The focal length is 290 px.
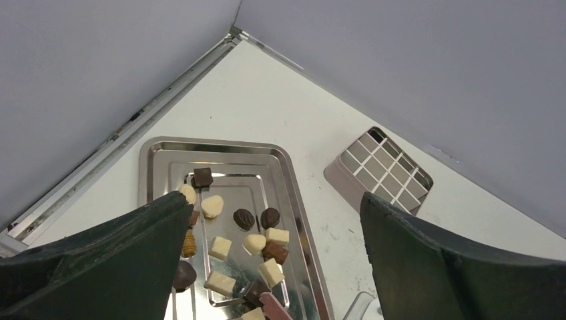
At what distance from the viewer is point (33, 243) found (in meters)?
0.34

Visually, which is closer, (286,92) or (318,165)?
(318,165)

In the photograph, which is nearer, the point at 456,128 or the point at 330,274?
the point at 330,274

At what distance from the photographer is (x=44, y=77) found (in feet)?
0.96

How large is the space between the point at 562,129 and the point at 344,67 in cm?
51.4

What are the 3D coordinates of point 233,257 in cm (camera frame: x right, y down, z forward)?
(-6.9, 13.4, 41.3)

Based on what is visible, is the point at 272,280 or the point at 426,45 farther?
the point at 426,45

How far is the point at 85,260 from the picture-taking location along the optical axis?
73 millimetres

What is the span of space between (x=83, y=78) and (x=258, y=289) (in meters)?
0.34

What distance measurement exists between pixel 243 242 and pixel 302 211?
11.7cm

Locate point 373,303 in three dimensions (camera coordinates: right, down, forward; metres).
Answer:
(0.073, 0.111, 0.227)

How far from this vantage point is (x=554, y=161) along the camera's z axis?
70.8 centimetres

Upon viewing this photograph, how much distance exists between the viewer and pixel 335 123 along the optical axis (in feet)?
2.25

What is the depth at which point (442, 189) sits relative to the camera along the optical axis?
716 millimetres

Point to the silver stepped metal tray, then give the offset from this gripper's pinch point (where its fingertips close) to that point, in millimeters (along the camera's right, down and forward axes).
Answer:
[213,143], offset (-112, -53, 351)

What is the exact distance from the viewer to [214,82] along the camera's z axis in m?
0.60

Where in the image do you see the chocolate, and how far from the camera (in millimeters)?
(254, 243), 420 millimeters

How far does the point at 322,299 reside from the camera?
423 millimetres

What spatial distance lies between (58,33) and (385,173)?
53.8 centimetres
